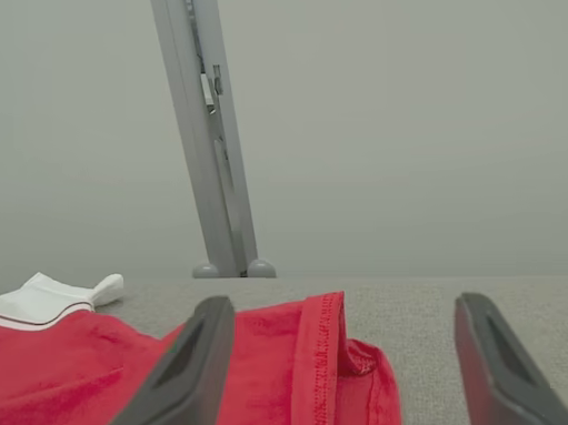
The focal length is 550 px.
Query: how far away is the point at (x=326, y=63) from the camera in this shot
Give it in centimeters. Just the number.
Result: 65.3
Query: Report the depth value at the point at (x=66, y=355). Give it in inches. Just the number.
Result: 13.8
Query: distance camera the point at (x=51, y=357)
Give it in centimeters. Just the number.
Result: 35.0
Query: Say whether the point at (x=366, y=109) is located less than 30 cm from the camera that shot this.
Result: no
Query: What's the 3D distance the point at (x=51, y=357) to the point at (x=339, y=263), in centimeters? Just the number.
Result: 45.3
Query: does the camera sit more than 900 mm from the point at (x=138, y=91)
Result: no
